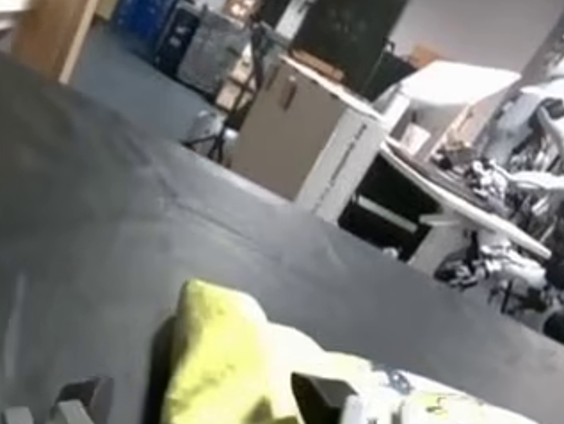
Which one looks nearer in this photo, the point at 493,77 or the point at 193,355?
the point at 193,355

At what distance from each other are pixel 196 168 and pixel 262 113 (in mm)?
1202

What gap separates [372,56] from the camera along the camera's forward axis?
87.53 inches

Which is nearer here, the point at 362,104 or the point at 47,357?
the point at 47,357

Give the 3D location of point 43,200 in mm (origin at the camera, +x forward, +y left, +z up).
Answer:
(333, 142, 7)

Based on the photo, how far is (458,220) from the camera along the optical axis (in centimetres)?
160.8

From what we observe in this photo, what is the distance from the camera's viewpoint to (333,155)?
1.273 metres

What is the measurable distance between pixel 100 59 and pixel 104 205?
16.866 feet

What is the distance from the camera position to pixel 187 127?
181.32 inches

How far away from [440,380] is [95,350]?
27.6 centimetres

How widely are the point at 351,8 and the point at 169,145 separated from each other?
1.821 m

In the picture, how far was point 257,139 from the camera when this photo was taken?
5.599ft

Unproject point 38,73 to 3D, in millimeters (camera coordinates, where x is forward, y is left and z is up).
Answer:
(565, 245, 140)

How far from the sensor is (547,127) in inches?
108.92

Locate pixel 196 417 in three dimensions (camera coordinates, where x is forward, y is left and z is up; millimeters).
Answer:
(209, 31, -76)

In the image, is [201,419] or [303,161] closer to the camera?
[201,419]

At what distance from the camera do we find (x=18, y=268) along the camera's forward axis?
0.258 metres

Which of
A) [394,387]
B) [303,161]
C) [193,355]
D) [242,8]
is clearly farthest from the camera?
[242,8]

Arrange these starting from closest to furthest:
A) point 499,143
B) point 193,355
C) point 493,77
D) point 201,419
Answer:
1. point 201,419
2. point 193,355
3. point 493,77
4. point 499,143

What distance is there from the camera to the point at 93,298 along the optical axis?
0.273 m

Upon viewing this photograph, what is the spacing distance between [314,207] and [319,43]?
1147mm

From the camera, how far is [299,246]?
524 millimetres

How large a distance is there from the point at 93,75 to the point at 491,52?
4379mm
